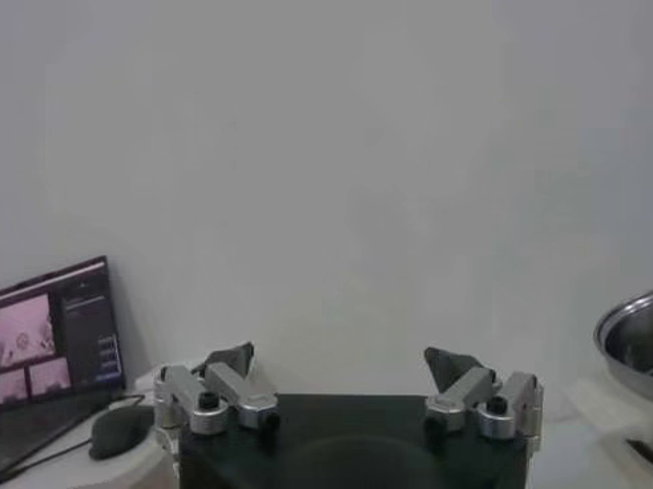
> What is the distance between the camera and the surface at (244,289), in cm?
I'd estimate 76.8 centimetres.
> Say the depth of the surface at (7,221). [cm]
Looks like 88.6 centimetres.
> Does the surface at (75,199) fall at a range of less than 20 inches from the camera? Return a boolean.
False
